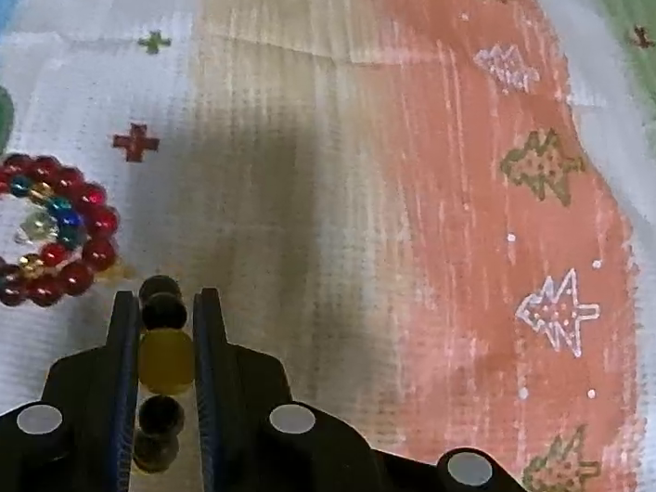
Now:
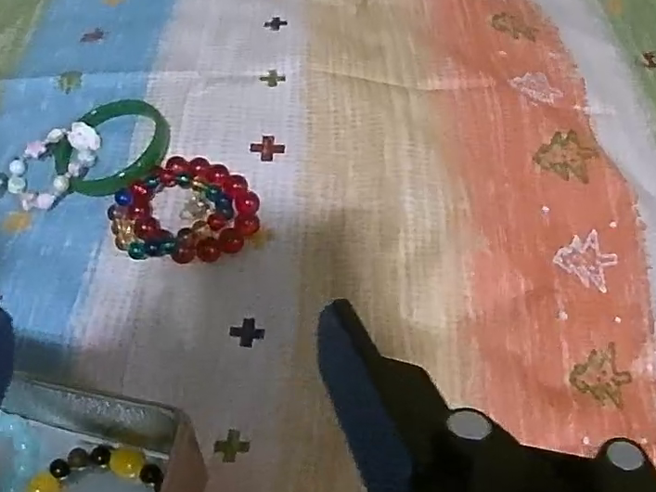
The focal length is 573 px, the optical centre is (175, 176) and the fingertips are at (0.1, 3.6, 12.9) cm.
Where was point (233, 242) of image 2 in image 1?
[78, 280]
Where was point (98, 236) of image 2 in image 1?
out of view
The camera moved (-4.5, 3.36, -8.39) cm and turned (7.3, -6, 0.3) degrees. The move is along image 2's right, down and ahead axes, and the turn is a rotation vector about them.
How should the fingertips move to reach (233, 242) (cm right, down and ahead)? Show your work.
In image 1: (78, 280)
Lens distortion: small
Corrected for the turn = (78, 280) rotated by (-7.3, 6, -0.3) degrees = (138, 356)
Disparity in y = 356 - 242 = 114 px
Pixels from centre = 356 - 176 = 180 px
Depth = (focal length * move down - pixels from centre * move ahead) / disparity = (573 * 3.36 - 180 * (-8.39)) / 114 = (1925.28 - (-1510.2)) / 114 = 3435.48 / 114 = 30.1 cm
Right of the camera = (x - centre x) * depth / focal length = (233 - 175) * 30.1 / 573 = 3.0 cm
Down from the camera = (y - centre y) * depth / focal length = (242 - 176) * 30.1 / 573 = 3.5 cm
From the fingertips = (right, down, depth) - fingertips = (3.0, 3.5, 30.1) - (0.1, 3.6, 12.9) = (2.9, -0.1, 17.2) cm
If I closed now, would that point be between the fingertips? no
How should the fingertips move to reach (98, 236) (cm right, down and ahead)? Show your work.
In image 1: out of view, so can't triangulate
Depth ~ 31.5 cm
Right of the camera = (x - centre x) * depth / focal length = (98 - 175) * 31.5 / 573 = -4.2 cm
Down from the camera = (y - centre y) * depth / focal length = (236 - 176) * 31.5 / 573 = 3.3 cm
From the fingertips = (right, down, depth) - fingertips = (-4.2, 3.3, 31.5) - (0.1, 3.6, 12.9) = (-4.3, -0.3, 18.6) cm
If I closed now, would that point be between the fingertips? no
